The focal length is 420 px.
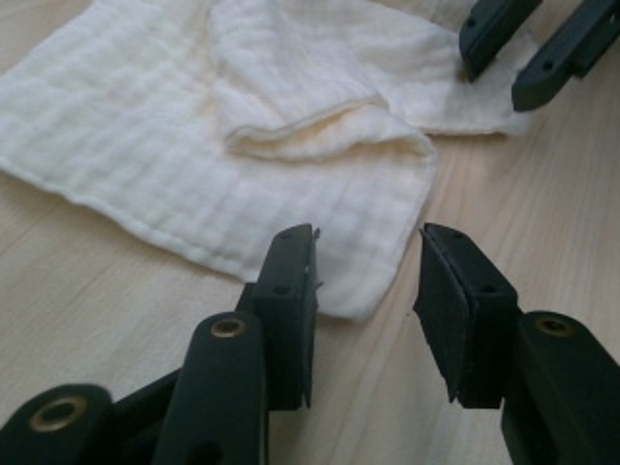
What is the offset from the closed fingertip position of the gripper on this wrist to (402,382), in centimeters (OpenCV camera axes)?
(1.2, 3.6, 0.7)

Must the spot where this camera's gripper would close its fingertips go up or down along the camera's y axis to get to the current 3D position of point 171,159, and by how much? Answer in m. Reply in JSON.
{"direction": "up", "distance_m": 0.032}

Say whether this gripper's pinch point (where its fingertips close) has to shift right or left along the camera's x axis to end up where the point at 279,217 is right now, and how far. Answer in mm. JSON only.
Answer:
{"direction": "left", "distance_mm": 24}

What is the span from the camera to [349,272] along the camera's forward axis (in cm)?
13.1

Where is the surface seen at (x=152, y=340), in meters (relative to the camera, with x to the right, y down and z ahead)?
(-0.043, 0.029, 0.115)

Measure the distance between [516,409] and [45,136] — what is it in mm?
148

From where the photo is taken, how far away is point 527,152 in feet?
0.58

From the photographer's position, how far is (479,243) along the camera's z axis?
149mm

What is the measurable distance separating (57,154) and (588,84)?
24.3cm

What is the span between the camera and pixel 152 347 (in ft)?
0.38

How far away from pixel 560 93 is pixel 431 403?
0.17m

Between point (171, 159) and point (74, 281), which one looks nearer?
point (74, 281)

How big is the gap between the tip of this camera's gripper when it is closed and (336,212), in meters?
0.03

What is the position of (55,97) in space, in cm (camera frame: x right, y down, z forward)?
(-8.3, -4.4, 14.0)

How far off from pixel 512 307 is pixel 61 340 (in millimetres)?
109

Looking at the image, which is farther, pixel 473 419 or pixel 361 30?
pixel 361 30

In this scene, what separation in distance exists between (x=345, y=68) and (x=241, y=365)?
14.2 centimetres

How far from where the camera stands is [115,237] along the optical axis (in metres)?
0.13

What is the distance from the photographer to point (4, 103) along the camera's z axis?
13.5cm

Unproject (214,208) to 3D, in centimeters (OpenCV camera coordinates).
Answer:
(-3.1, -0.8, 13.7)

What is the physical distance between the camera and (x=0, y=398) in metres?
0.10

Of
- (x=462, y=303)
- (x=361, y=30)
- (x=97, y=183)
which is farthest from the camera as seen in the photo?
(x=361, y=30)

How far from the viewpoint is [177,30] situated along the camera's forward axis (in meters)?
0.17

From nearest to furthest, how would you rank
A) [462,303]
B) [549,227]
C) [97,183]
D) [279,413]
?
[462,303], [279,413], [97,183], [549,227]

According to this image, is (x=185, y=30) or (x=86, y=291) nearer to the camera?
(x=86, y=291)

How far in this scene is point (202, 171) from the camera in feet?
0.47
